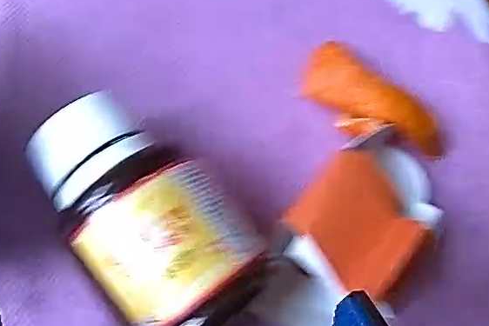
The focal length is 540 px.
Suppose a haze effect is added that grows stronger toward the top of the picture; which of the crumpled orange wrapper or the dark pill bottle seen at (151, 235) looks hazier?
the crumpled orange wrapper
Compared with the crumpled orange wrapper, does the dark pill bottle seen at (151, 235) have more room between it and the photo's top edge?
yes
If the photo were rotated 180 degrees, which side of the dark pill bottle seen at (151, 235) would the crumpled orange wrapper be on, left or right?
left
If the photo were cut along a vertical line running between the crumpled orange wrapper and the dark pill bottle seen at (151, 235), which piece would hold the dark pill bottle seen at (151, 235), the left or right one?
left
